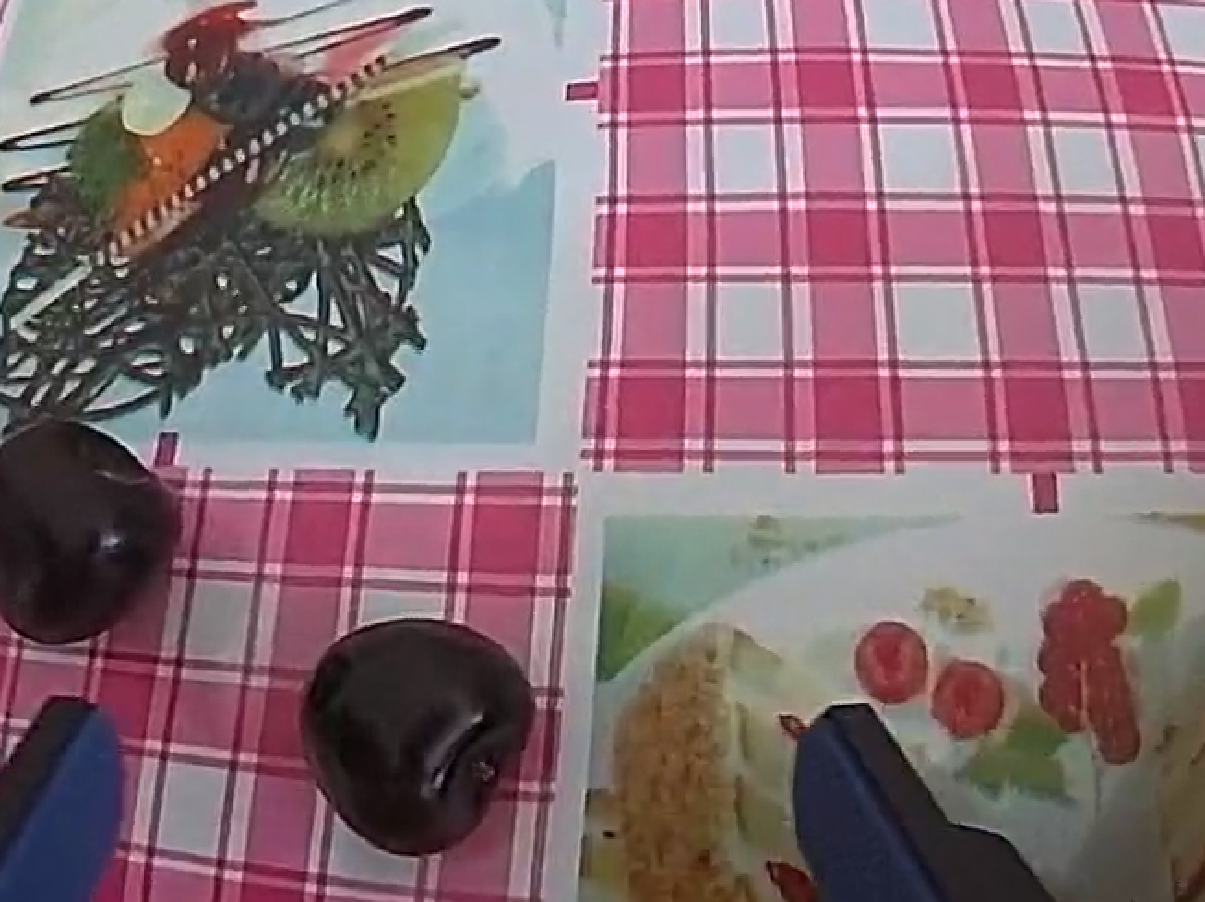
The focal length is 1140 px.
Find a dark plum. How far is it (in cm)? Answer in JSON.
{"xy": [421, 711], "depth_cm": 12.2}
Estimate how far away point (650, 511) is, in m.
0.144
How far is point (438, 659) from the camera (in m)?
0.125
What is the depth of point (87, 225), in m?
0.188
